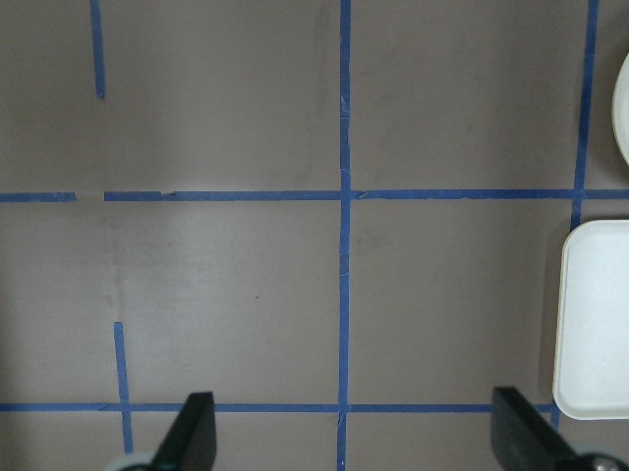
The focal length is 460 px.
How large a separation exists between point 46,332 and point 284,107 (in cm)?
35.8

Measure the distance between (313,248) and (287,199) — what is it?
58mm

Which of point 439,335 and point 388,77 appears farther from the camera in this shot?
point 439,335

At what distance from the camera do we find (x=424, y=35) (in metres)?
0.44

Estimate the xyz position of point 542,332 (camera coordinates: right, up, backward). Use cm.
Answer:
(24.4, -10.5, -49.4)

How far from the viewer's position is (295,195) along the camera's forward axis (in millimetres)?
473

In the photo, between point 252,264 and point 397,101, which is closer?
point 397,101

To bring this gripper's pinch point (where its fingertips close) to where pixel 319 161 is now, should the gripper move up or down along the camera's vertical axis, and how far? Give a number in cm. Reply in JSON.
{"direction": "up", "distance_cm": 13.3}

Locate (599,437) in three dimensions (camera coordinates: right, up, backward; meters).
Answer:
(0.320, -0.229, -0.514)

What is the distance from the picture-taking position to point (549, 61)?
0.45 metres

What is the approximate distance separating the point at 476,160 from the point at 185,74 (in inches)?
11.98

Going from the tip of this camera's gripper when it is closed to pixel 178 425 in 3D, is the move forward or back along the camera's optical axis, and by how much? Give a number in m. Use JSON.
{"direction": "back", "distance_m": 0.036}

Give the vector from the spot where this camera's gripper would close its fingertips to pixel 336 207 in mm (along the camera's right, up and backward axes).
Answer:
(9, 87, -315)

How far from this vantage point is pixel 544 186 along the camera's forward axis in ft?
1.53

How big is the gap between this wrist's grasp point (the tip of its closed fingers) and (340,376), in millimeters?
361

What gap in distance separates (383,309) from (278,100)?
0.24 meters

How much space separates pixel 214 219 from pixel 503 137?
0.31 meters

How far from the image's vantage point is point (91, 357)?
508 millimetres

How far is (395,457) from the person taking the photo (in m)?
0.52

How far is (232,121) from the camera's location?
1.512 feet

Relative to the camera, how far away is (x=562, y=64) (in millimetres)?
447

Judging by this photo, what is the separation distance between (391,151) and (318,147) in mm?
74

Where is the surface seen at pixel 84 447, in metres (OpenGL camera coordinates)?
(-0.270, -0.247, -0.528)

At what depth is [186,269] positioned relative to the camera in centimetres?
48.8
